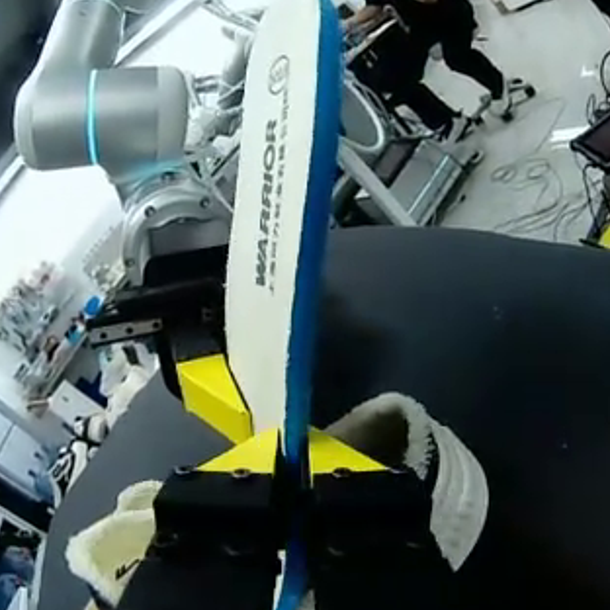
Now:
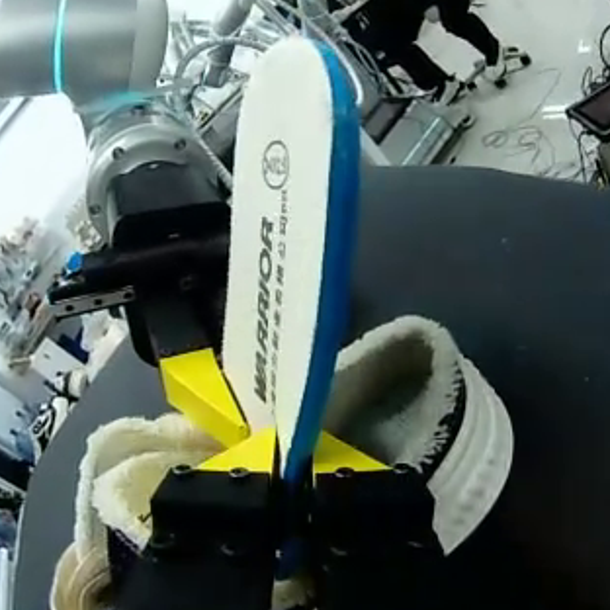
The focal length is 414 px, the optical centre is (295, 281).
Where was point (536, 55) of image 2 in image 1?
[540, 85]
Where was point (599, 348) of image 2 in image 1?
[577, 413]
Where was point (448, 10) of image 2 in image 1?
[451, 48]
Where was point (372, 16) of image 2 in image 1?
[378, 56]
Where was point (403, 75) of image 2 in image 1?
[411, 114]
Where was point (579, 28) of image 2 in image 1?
[581, 53]
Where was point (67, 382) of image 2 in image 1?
[86, 427]
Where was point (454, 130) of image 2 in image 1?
[463, 167]
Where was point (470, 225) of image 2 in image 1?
[465, 291]
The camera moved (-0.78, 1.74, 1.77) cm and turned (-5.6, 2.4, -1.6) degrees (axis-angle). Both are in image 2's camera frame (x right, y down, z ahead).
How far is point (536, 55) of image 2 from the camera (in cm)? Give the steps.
In image 1: (540, 85)
Lens distortion: too large to triangulate
Estimated depth: about 172.4 cm
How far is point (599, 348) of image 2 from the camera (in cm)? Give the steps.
In image 1: (577, 413)
Lens distortion: too large to triangulate
Estimated depth: about 12.4 cm
